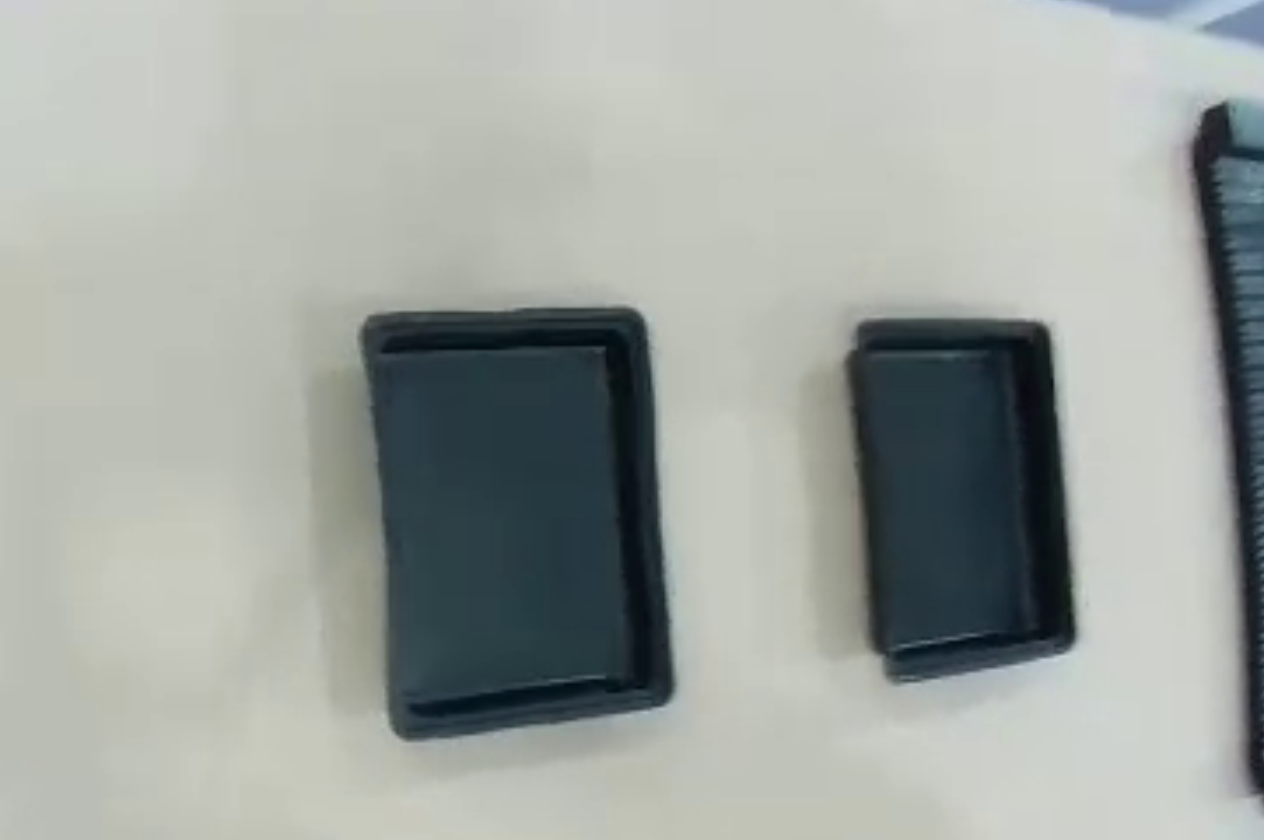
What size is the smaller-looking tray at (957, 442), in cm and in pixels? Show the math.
Actual size: about 18.9 cm
Opposite edges: (947, 325), (976, 670)
Size in the image = sqrt((976 - 947)^2 + (670 - 325)^2) = 346 px
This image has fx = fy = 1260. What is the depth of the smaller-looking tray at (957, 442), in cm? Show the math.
Distance from the camera = focal length * actual size / size in the image = 1260 * 18.9 / 346 = 68.8 cm
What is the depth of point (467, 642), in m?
0.592
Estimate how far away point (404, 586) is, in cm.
58.0
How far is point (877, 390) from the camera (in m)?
0.634
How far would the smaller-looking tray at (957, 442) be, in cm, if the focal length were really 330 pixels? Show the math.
Distance from the camera = focal length * actual size / size in the image = 330 * 18.9 / 346 = 18.0 cm
